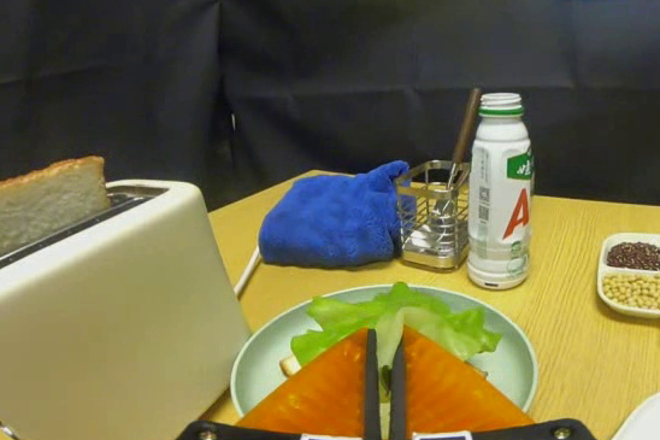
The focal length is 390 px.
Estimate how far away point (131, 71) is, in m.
0.780
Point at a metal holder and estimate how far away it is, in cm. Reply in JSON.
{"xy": [428, 245], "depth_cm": 42.3}
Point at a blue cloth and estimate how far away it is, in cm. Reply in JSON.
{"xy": [331, 227], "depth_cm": 42.7}
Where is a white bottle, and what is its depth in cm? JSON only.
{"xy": [502, 148], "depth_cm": 32.7}
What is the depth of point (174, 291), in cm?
19.7
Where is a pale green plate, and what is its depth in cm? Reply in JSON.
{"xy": [507, 365], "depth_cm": 22.8}
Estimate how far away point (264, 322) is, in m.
0.325
